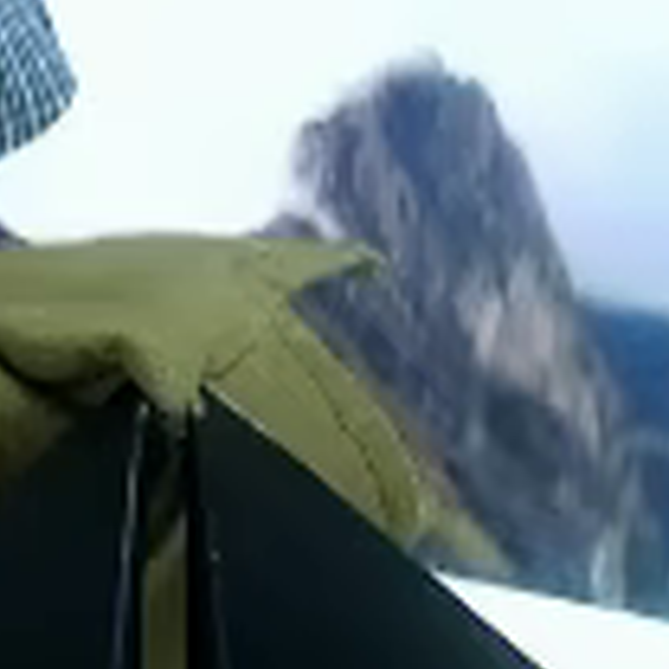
1. Distance of the spot at (427, 125) from the lens?
36.2 inches.
2. Estimate the distance between the camera and the spot at (382, 170).
35.5 inches.
3. Quick one: depth of the spot at (22, 138)?
36.3 inches.
4. Give me the depth of the spot at (112, 41).
38.4 inches.
5. What is the distance between the camera and the spot at (164, 48)?
38.1 inches.
6. Would you say the spot at (131, 131) sits under 60 inches away from the camera? Return a boolean.
True
7. what is distance of the spot at (176, 54) to the camera
38.0 inches.
